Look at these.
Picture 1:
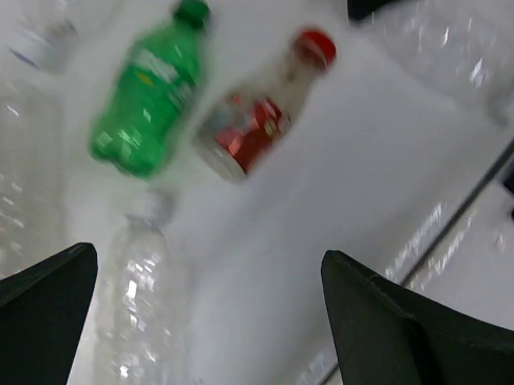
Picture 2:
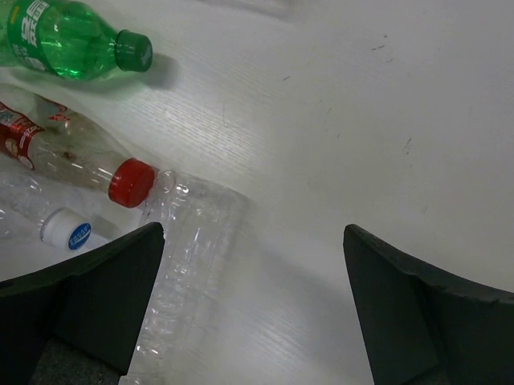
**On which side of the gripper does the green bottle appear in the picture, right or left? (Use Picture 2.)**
Left.

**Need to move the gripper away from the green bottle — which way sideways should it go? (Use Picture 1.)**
Right.

